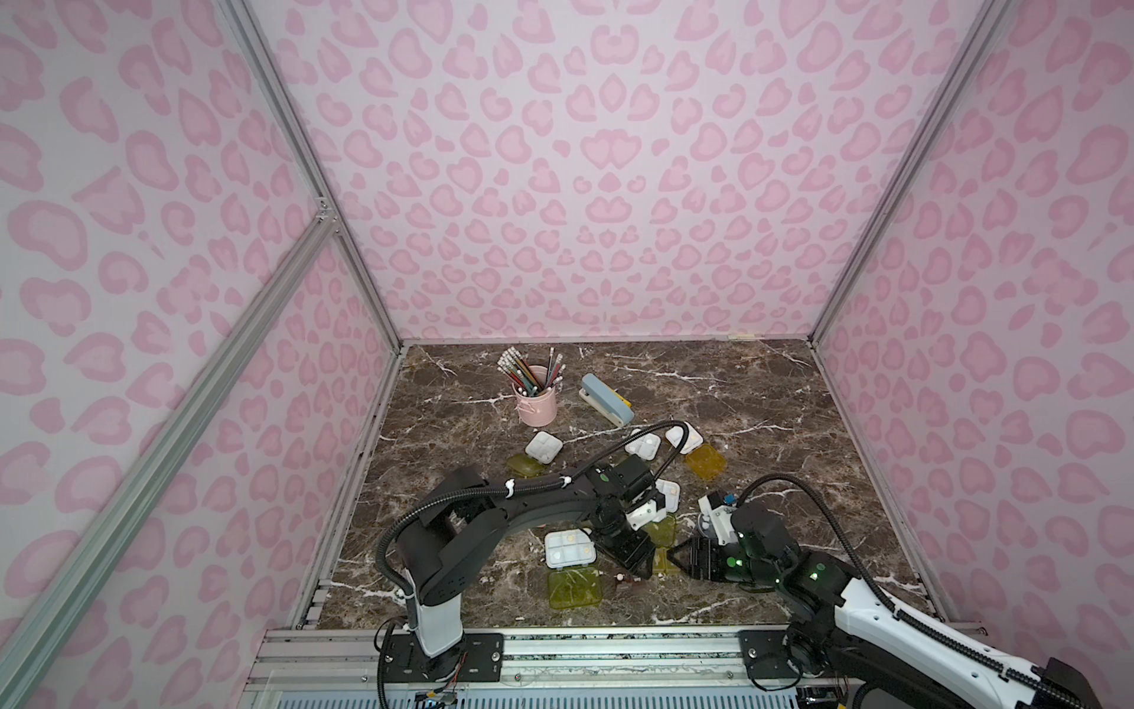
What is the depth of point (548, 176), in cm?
93.4
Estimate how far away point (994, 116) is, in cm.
73.7
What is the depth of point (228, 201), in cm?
70.7
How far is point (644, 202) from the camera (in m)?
0.977
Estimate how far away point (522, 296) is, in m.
1.166
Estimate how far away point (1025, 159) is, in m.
0.687
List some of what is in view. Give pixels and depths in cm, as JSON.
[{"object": "pink pencil cup", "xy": [537, 402], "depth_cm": 98.8}, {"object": "blue grey stapler", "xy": [602, 396], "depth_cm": 105.2}, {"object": "aluminium front rail", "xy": [676, 669], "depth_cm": 73.9}, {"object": "coloured pencils bundle", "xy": [529, 382], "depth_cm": 102.1}]
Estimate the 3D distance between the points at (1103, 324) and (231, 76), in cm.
133.6
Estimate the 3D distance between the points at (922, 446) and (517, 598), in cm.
86.9
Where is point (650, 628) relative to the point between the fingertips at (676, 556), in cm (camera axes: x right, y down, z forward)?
-5.1, 12.0, -2.1
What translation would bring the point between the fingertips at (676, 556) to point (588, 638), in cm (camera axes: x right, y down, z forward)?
-16.1, 13.5, -2.5
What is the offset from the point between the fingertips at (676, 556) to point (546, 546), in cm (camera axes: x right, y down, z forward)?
-24.2, 0.5, 6.0
